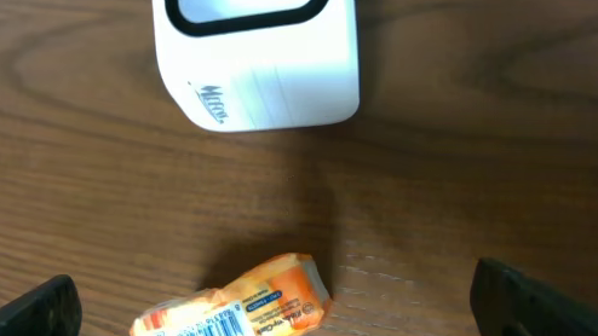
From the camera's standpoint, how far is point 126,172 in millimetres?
225

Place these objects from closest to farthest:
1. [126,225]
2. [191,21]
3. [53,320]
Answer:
[53,320] < [191,21] < [126,225]

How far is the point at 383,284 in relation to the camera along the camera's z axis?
0.185m

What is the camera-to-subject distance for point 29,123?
0.811 ft

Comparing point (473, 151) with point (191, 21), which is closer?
point (191, 21)

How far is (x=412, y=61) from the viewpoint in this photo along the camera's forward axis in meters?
0.209

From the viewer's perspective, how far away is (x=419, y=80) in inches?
8.10

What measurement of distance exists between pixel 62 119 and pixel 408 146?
214 mm

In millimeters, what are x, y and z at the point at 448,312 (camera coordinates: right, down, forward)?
(65, 63, 178)

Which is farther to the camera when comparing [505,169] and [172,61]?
[505,169]

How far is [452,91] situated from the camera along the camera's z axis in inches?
7.95

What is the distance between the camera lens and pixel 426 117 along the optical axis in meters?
0.201

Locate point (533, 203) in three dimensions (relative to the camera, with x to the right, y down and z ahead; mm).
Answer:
(105, 16, 186)

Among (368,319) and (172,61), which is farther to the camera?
(368,319)

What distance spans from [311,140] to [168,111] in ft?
0.295

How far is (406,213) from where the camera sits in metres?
0.193

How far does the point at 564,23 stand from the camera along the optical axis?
0.660 ft

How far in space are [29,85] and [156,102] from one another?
103 millimetres

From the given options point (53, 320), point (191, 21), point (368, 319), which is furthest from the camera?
point (368, 319)

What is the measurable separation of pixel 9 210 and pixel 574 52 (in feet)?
1.073

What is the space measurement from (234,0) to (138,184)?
12.7cm

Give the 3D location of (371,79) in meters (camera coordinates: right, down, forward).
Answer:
(0.038, -0.047, 0.211)

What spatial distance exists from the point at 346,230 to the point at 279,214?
0.035 metres
